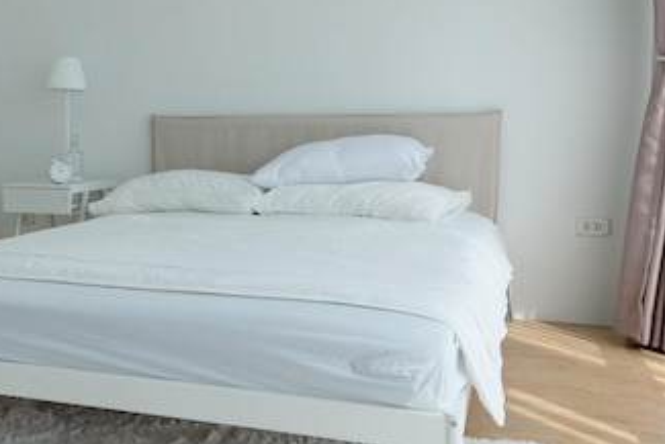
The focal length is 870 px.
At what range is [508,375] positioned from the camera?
315cm

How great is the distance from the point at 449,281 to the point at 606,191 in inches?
78.9

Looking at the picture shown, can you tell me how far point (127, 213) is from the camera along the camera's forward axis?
3738 mm

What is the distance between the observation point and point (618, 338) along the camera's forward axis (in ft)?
12.3

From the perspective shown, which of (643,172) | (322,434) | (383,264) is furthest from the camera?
(643,172)

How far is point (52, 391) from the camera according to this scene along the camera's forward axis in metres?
1.98

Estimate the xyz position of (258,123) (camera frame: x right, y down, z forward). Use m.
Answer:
(-0.36, -0.47, 4.17)

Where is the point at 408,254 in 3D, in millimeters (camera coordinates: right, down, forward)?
(211, 94, 2506)

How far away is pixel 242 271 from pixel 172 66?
2517 millimetres

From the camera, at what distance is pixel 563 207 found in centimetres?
398

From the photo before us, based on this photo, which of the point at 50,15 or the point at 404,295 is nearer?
the point at 404,295

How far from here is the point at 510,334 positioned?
3773mm

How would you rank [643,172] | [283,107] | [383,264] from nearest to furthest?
1. [383,264]
2. [643,172]
3. [283,107]

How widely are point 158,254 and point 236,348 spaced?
0.62 m

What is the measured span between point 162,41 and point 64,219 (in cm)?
109

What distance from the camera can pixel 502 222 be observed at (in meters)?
4.04

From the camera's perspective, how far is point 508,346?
3566 mm

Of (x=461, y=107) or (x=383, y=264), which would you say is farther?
(x=461, y=107)

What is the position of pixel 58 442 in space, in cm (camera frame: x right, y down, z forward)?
(-73, 59, 225)

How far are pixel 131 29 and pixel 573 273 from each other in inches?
96.9

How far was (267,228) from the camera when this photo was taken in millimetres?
3067

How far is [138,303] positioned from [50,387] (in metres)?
0.30

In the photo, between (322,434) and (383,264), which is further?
(383,264)
